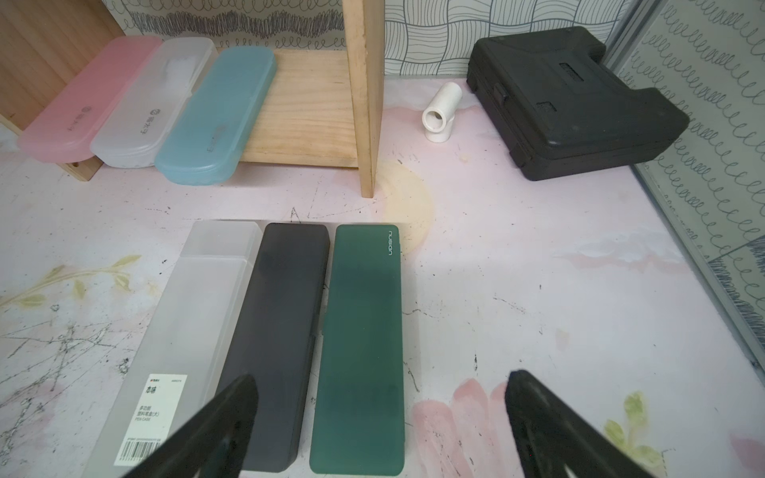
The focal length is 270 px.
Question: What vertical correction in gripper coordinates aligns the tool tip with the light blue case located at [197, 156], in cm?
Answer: 3.4 centimetres up.

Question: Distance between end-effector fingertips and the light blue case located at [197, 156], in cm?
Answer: Roughly 27.4 centimetres.

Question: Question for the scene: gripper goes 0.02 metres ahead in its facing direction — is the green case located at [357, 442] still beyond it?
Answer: Yep.

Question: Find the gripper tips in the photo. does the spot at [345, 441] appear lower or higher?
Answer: Lower.

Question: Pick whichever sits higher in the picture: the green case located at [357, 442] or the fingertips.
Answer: The fingertips.

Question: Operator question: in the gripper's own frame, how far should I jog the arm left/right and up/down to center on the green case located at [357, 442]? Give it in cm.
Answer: 1.7 centimetres left, then 12.6 centimetres down.

